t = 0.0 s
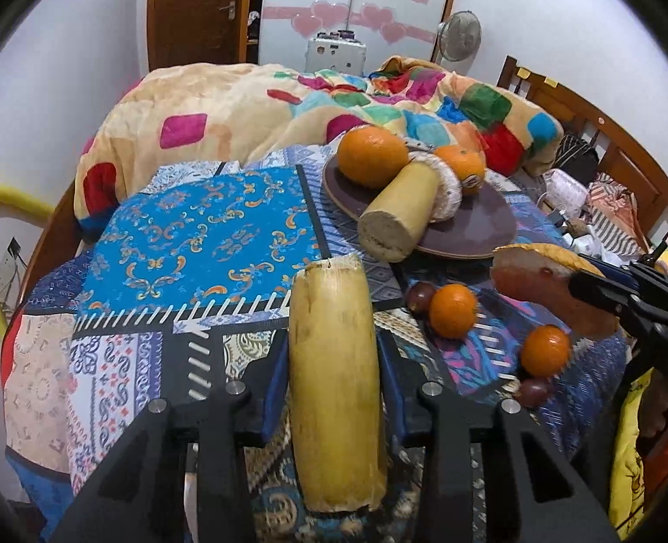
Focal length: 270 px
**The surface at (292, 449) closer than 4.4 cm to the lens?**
no

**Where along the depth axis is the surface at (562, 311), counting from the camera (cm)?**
12.4 cm

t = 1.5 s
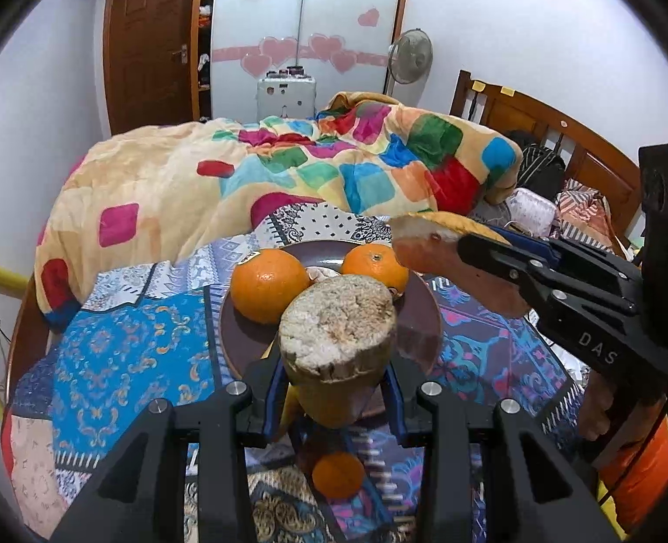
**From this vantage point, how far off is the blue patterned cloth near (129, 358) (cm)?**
18.7 cm

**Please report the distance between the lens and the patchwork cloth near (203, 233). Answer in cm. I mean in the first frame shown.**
19.6 cm

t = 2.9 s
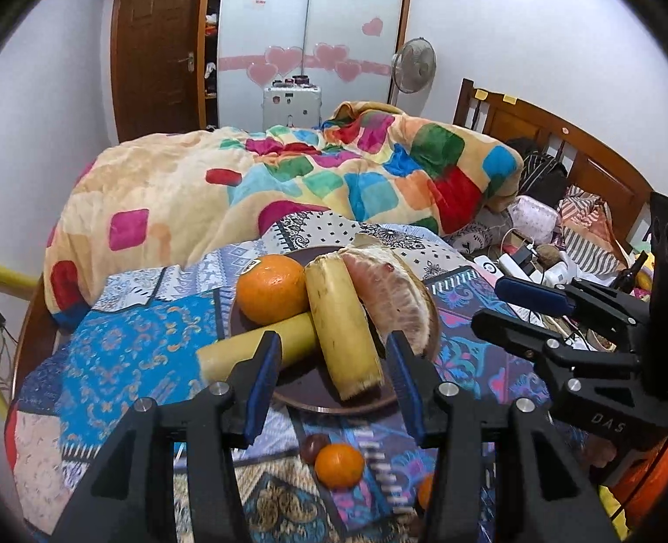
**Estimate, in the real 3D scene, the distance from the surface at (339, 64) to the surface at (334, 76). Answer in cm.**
10.5 cm

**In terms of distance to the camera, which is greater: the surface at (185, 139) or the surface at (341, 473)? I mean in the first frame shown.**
the surface at (185, 139)

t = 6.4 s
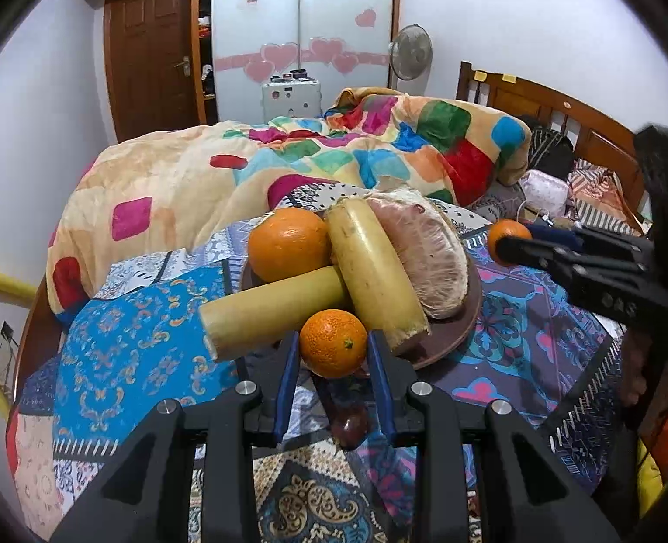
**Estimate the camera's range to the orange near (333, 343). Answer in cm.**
11.4 cm

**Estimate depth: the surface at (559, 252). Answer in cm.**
11.2 cm

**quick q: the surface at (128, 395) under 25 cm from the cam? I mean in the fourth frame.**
yes

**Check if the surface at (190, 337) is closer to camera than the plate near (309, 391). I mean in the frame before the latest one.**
no

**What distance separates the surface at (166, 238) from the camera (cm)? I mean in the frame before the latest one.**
39.9 cm

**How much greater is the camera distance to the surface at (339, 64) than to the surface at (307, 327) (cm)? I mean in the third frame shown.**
137.2 cm

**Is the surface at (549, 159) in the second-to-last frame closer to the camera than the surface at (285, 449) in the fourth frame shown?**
no

